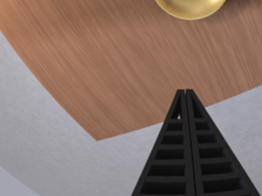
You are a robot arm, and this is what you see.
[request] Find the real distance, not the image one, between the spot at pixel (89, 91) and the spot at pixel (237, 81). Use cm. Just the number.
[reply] 34.2
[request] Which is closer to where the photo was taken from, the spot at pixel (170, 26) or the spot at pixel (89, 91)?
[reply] spot at pixel (170, 26)
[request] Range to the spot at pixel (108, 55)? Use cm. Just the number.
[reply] 43.0
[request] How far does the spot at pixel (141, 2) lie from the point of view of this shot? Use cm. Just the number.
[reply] 34.2
